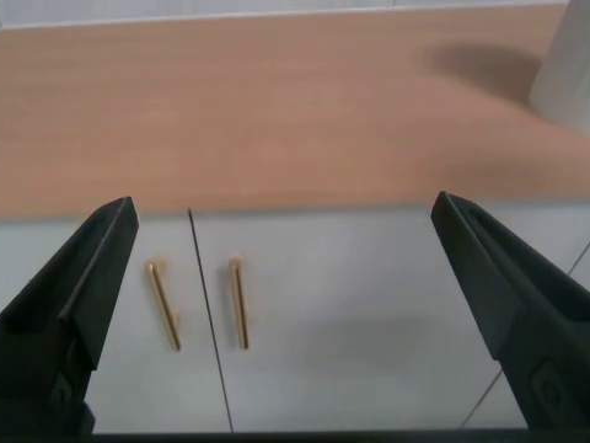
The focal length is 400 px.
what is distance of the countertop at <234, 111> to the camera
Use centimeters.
43.9 cm
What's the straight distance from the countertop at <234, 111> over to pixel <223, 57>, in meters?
0.197 m
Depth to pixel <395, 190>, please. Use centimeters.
33.3 cm
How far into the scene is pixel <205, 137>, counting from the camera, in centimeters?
39.2 cm
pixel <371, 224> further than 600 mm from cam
No
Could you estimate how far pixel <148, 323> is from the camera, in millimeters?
429 mm
